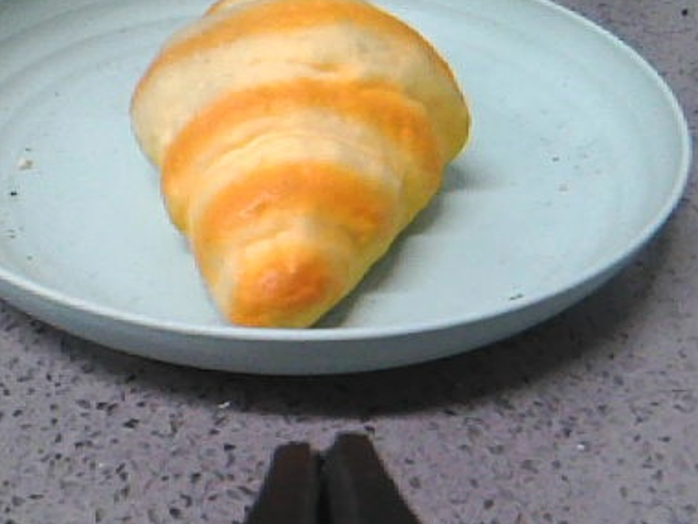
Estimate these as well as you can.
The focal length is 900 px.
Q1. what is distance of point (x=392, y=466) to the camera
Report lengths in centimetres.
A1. 17.5cm

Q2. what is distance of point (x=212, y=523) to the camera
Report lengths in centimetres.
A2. 16.2cm

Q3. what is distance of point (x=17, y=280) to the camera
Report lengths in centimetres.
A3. 17.0cm

